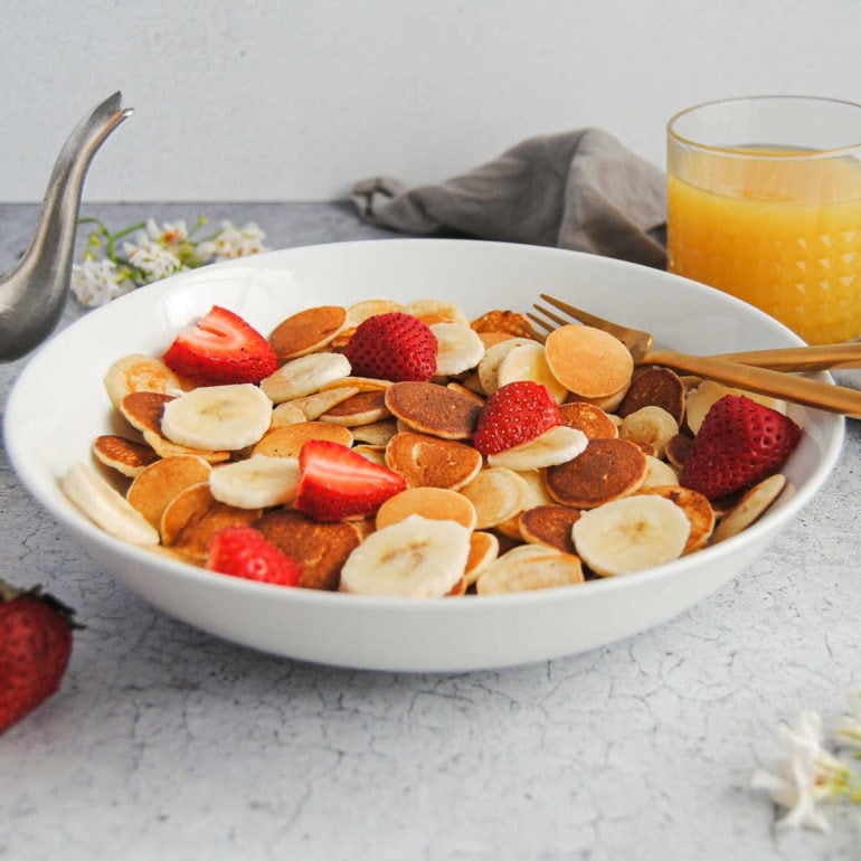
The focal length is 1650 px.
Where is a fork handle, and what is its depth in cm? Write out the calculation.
Pixel: (764, 381)
Opposite edges: (647, 355), (860, 404)
Apparent size = √((860 − 647)² + (404 − 355)²) = 219 px
Real size ≈ 6.6 cm
Distance = focal length × real size / apparent size = 1650 × 6.6 / 219 = 49.7 cm
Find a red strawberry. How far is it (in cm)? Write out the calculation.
Pixel: (738, 446)
Opposite edges: (681, 483), (786, 416)
Apparent size = √((786 − 681)² + (483 − 416)²) = 125 px
Real size ≈ 3.7 cm
Distance = focal length × real size / apparent size = 1650 × 3.7 / 125 = 48.8 cm
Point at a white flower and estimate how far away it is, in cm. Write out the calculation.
Pixel: (803, 775)
Opposite edges: (798, 826), (807, 710)
Apparent size = √((807 − 798)² + (826 − 710)²) = 116 px
Real size ≈ 2.9 cm
Distance = focal length × real size / apparent size = 1650 × 2.9 / 116 = 41.2 cm
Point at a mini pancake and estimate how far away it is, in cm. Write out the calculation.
Pixel: (311, 545)
Opposite edges: (263, 516), (342, 565)
Apparent size = √((342 − 263)² + (565 − 516)²) = 93 px
Real size ≈ 2.6 cm
Distance = focal length × real size / apparent size = 1650 × 2.6 / 93 = 46.1 cm
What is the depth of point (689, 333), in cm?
57.5
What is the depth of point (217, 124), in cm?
84.2
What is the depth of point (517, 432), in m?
0.506
